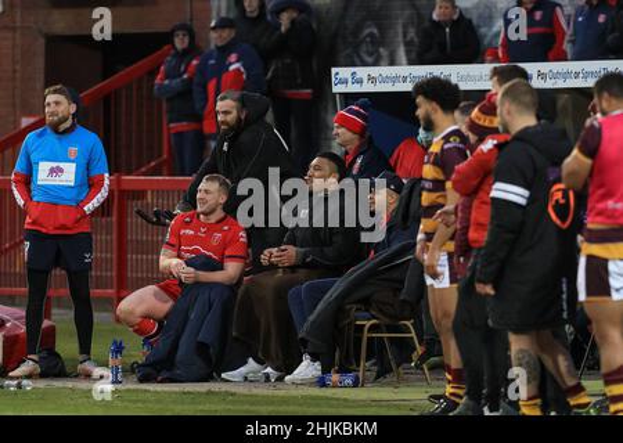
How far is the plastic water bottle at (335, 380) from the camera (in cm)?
1310.9
